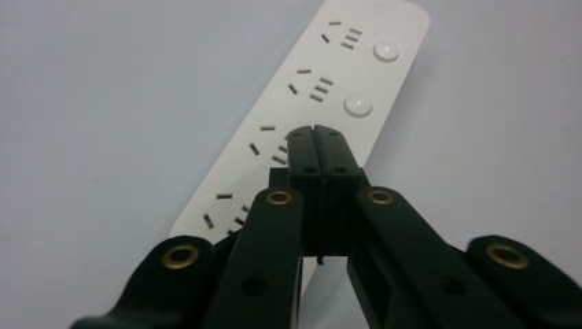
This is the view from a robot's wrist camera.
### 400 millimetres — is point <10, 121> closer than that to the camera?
Yep.

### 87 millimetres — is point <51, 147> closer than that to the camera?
Nope.

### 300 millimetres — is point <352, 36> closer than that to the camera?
Yep.

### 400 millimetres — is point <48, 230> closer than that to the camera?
Yep.

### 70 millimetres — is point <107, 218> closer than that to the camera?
Nope.

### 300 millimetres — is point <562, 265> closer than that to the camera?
Yep.

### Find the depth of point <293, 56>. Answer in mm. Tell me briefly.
Roughly 184 millimetres.

